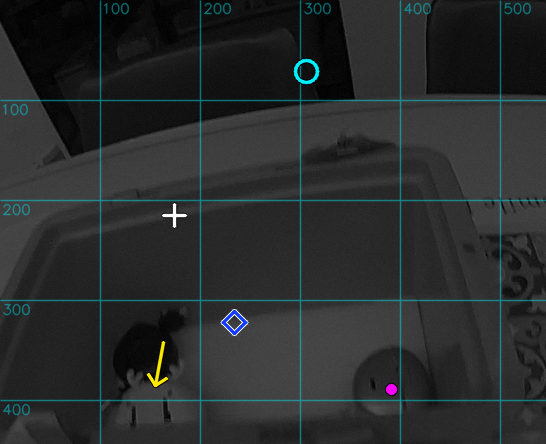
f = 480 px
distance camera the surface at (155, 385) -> 32.0 centimeters
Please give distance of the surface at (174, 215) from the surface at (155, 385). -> 12.0 centimeters
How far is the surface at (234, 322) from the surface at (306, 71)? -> 42.8 centimeters
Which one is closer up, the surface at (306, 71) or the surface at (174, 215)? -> the surface at (174, 215)
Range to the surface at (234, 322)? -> 39.3 centimeters
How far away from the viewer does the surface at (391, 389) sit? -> 28.5 centimeters
